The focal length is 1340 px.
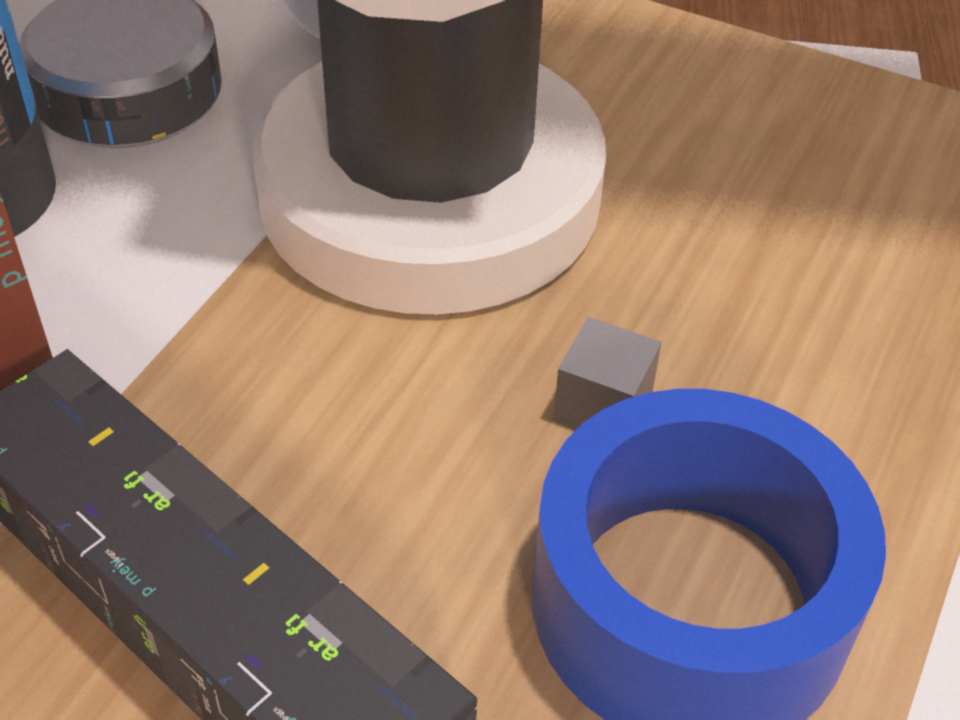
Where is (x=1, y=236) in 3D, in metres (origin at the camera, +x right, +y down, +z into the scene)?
(-0.151, -0.039, 0.420)

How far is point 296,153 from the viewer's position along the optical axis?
53.4 cm

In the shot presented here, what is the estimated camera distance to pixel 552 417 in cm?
49.1

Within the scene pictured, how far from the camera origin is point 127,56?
57.6cm

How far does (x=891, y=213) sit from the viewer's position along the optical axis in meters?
0.571

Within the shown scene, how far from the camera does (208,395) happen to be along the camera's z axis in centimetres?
49.4

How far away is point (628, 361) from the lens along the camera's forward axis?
0.472 m

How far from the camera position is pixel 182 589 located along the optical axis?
390 mm

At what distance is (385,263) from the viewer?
1.644 ft

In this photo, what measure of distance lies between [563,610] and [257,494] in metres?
0.127

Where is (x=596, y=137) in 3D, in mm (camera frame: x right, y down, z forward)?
(48, -91, 545)

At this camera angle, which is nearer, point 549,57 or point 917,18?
point 549,57

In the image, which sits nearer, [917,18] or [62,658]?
[62,658]

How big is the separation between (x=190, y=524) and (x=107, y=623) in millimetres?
49

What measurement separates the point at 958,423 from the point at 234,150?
0.323 meters

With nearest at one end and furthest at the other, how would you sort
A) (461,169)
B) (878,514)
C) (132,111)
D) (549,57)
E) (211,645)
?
(211,645) < (878,514) < (461,169) < (132,111) < (549,57)

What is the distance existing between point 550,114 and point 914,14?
179.3cm
